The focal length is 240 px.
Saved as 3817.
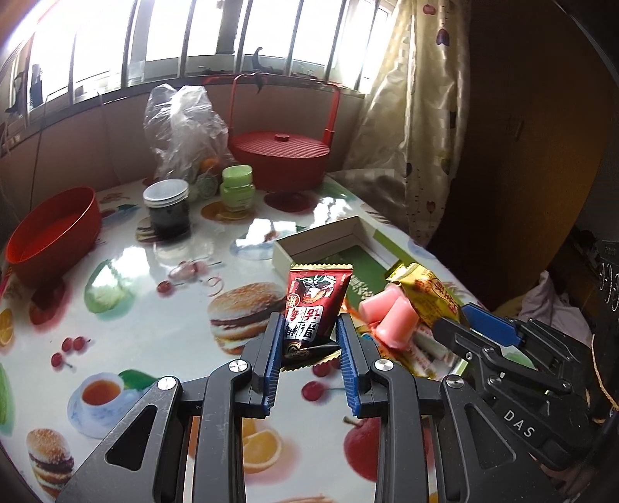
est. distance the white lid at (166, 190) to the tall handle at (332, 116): 38.9 cm
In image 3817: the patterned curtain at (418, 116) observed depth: 56.1 cm
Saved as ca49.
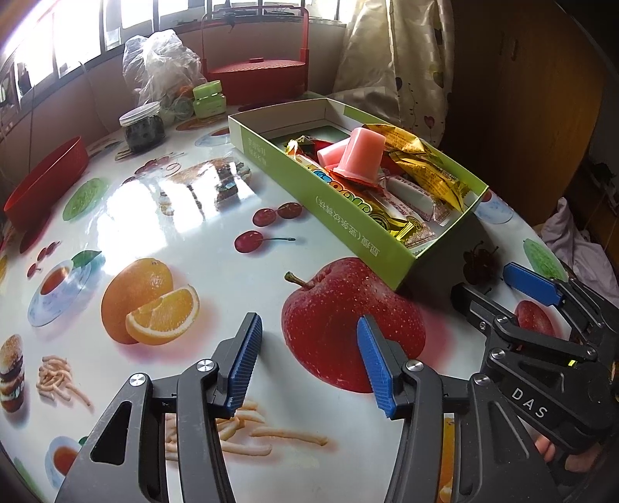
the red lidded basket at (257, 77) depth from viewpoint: 33.5 cm
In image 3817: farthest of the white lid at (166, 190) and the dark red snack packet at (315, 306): the white lid
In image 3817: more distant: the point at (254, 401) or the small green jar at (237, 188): the small green jar at (237, 188)
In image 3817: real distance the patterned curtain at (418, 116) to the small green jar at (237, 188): 58.2 cm
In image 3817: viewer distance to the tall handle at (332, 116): 46.8 cm
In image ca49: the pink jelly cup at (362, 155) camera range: 15.6 cm
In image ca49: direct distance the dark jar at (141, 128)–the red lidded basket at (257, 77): 22.5 cm
